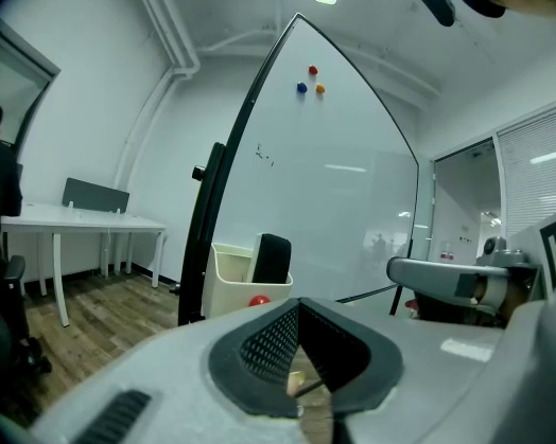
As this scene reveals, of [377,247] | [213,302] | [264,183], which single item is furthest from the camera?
[377,247]

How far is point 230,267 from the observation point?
24.2 cm

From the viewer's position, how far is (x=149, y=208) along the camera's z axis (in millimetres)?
1766

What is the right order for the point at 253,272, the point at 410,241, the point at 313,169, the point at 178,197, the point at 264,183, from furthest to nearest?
1. the point at 178,197
2. the point at 410,241
3. the point at 313,169
4. the point at 264,183
5. the point at 253,272

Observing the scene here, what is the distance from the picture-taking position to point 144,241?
174.6 centimetres

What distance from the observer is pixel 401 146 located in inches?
27.66

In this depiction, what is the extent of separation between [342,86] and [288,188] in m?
0.426

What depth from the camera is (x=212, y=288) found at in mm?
199

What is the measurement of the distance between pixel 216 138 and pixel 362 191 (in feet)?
6.180

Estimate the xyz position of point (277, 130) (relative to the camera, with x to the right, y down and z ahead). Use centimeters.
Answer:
(-0.4, -19.4, 31.5)

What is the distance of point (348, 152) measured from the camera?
0.440m

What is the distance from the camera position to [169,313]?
4.296ft

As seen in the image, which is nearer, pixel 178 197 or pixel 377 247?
pixel 377 247

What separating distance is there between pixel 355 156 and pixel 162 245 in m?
2.166

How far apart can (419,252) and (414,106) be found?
7.805 feet

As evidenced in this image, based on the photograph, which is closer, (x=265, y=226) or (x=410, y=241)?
(x=265, y=226)

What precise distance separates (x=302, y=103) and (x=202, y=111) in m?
2.149

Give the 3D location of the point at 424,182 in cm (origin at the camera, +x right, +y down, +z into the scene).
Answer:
(188.7, -51.8, 155.8)

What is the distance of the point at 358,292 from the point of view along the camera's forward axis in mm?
557

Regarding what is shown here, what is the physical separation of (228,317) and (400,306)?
2.291 metres

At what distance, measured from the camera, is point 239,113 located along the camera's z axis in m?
0.276

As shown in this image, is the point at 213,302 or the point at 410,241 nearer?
the point at 213,302

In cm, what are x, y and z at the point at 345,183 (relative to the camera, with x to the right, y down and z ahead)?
(19.8, -11.4, 44.2)
